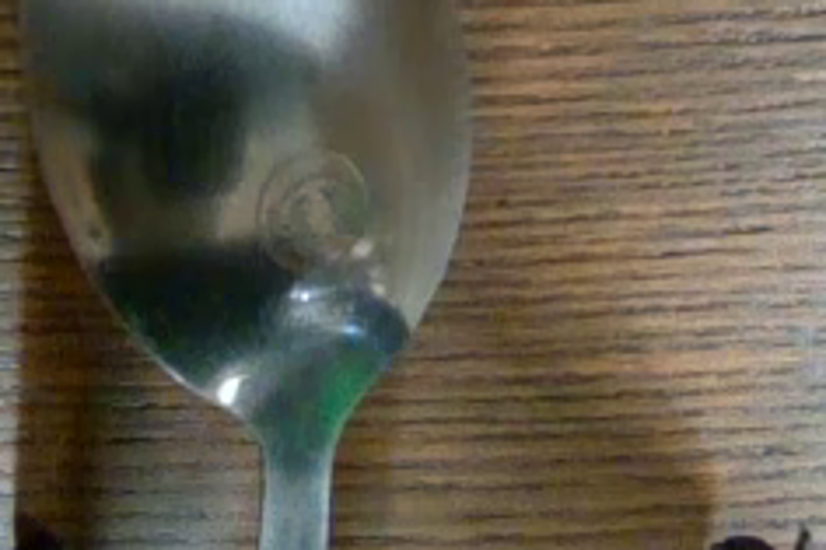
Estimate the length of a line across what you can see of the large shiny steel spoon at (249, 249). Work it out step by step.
Real size ~ 2.4 cm
Edge pixels: (100, 287), (463, 196)
Size in pixels = sqrt((463 - 100)**2 + (287 - 196)**2) = 374 px
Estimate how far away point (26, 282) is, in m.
0.082
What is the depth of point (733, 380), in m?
0.089
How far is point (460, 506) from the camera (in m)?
0.093
